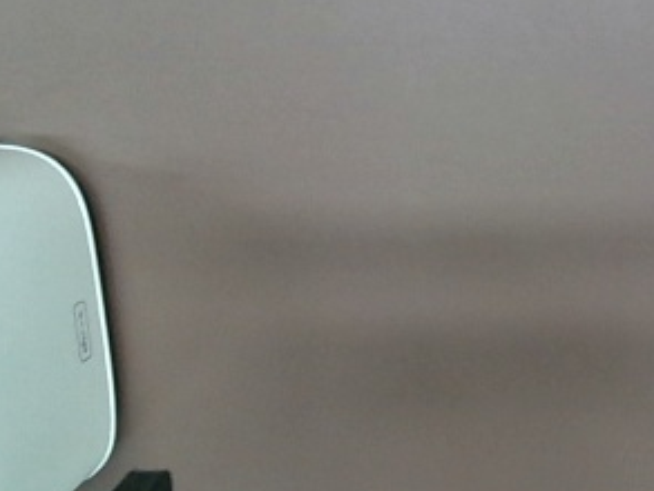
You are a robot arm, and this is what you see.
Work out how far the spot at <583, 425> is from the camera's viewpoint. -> Around 56.6 cm.
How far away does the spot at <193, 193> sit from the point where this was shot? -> Around 58.6 cm.
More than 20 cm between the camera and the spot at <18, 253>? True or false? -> True.
